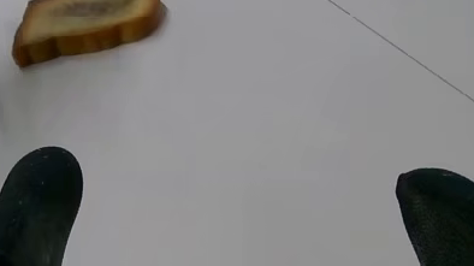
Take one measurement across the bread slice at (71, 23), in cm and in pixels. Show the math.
Actual size ≈ 13.8 cm
Edges: (16, 35), (161, 5)
Apparent size = √((161 - 16)² + (35 - 5)²) = 148 px
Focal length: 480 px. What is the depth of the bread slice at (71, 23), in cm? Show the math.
Depth = focal length × actual size / apparent size = 480 × 13.8 / 148 = 44.8 cm
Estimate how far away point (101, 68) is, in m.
0.418
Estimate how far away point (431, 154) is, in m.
0.281
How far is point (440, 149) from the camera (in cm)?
28.3
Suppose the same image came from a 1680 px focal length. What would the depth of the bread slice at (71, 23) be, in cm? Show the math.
Depth = focal length × actual size / apparent size = 1680 × 13.8 / 148 = 156.6 cm
